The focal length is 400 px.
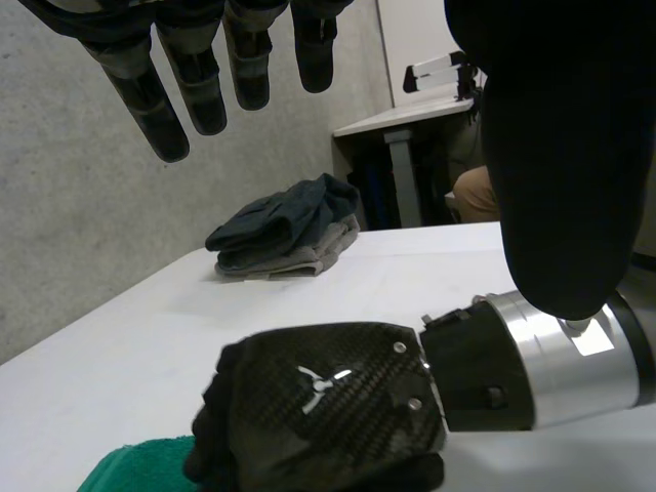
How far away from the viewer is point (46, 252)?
2.244 ft

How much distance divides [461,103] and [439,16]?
0.884 m

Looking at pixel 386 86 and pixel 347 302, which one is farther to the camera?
pixel 386 86

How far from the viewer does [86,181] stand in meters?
0.754

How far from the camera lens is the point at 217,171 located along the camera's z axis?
3.567 ft

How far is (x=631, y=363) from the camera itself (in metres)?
0.177

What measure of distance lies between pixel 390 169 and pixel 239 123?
93.1 cm

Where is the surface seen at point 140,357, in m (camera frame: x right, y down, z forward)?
(-0.247, 0.142, 0.526)

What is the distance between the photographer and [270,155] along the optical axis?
1.324 metres

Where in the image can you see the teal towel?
(129, 466)

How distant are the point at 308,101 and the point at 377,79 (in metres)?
1.005

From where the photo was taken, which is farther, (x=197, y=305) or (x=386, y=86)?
(x=386, y=86)

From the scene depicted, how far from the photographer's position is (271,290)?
0.634 m

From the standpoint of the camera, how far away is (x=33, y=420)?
1.456 feet

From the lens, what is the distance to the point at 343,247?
28.56 inches

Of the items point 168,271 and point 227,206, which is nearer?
point 168,271

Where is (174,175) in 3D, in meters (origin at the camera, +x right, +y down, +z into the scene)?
(-0.366, -0.175, 0.952)

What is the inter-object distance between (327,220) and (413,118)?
116.6 cm
